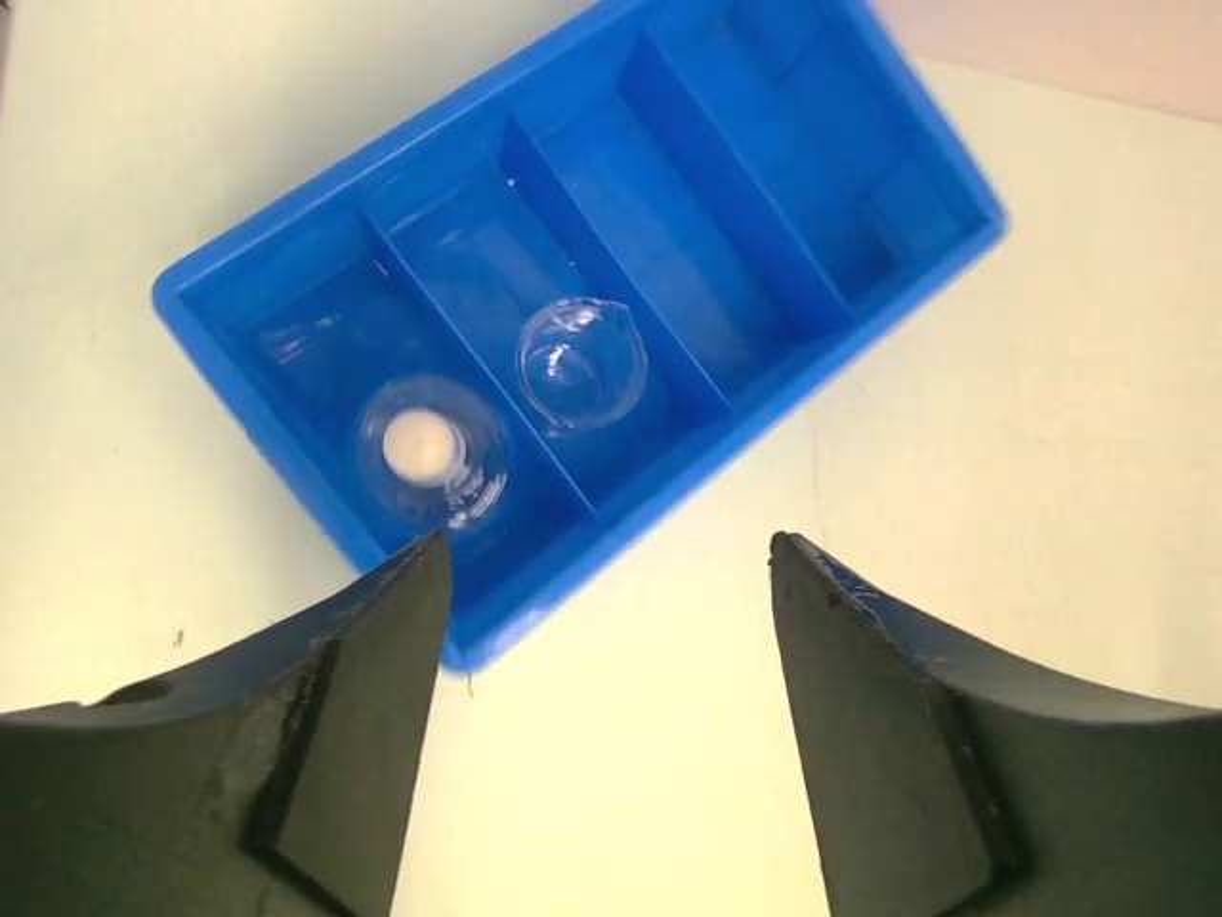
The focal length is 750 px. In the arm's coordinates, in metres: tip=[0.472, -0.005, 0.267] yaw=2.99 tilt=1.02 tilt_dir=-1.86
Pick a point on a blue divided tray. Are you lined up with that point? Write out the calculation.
Blue divided tray: pixel (736, 170)
Spot straight below the gripper: (518, 556)
Offset right in the picture: about 0.104 m
Offset up in the picture: about 0.193 m
Picture right, in the arm's axes = (cos(yaw), sin(yaw)) = (cos(2.99), sin(2.99)) = (-0.989, 0.151)
Picture up, in the arm's axes = (-sin(yaw), cos(yaw)) = (-0.151, -0.989)
Move = offset right * picture right + offset up * picture up = 0.104 * (-0.989, 0.151) + 0.193 * (-0.151, -0.989) = (-0.132, -0.175) m
Target = tip + move = (0.472, -0.005) + (-0.132, -0.175) = (0.340, -0.180) m
Distance to move = sqrt((-0.132)^2 + (-0.175)^2) = 0.219 m
Lined up (within 0.02 m)? 0.219 >= 0.02, so no
